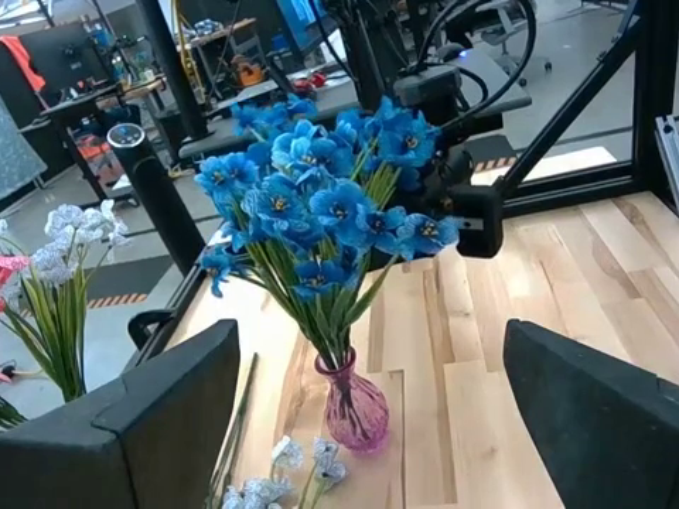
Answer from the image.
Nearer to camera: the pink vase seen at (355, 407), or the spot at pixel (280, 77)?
pink vase seen at (355, 407)

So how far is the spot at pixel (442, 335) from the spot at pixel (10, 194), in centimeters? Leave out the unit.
575.7

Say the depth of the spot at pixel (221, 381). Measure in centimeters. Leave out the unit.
9.2

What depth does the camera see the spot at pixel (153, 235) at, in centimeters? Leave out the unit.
333.9

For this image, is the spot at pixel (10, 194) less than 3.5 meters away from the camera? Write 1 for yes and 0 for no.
0

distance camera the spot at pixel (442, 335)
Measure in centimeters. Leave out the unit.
54.3

